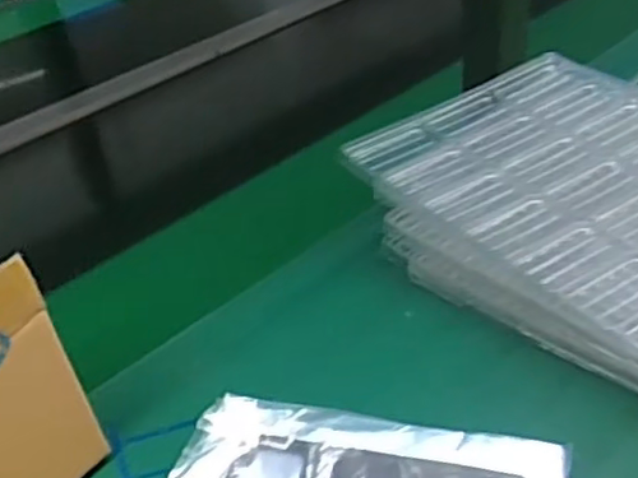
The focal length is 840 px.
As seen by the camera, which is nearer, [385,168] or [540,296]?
[540,296]

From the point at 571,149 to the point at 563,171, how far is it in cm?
3.1

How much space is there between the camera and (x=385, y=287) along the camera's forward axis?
607 millimetres

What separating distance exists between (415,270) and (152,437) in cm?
22.0

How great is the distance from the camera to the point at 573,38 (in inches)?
41.68

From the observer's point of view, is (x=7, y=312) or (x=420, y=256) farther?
(x=420, y=256)

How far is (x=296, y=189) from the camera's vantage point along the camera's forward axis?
29.90 inches

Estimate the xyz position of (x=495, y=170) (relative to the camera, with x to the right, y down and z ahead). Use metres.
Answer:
(0.128, -0.050, 0.600)

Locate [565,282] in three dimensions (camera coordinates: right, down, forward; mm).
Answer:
(150, 26, 500)

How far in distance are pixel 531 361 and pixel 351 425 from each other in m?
0.137

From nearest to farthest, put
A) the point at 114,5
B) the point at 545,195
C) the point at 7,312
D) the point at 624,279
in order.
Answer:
1. the point at 7,312
2. the point at 624,279
3. the point at 545,195
4. the point at 114,5

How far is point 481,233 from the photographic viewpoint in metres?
0.534

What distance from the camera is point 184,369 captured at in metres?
0.571

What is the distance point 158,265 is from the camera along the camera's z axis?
0.806 meters

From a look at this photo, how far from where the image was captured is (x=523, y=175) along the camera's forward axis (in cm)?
58.8

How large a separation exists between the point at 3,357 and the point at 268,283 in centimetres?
22.5

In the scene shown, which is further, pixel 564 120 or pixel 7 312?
pixel 564 120

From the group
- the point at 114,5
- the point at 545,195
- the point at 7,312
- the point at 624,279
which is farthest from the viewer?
the point at 114,5

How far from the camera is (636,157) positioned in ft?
1.935

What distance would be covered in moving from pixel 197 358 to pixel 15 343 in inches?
6.11

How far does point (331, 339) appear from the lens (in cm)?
57.6

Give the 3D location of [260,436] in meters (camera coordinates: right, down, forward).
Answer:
(-0.031, 0.107, 0.452)

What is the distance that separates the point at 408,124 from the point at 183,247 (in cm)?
26.4
